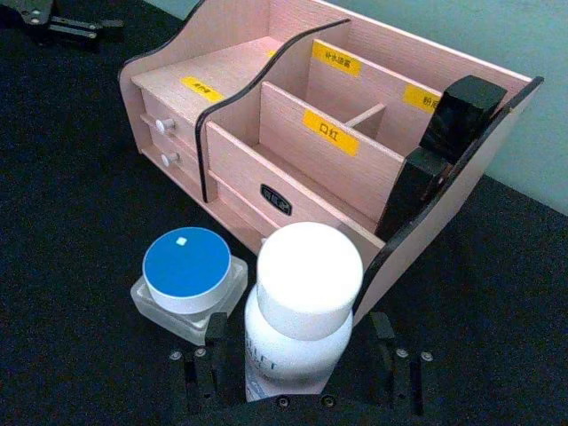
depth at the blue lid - 22 centimeters
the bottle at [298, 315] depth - 11 centimeters
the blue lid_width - 5 centimeters
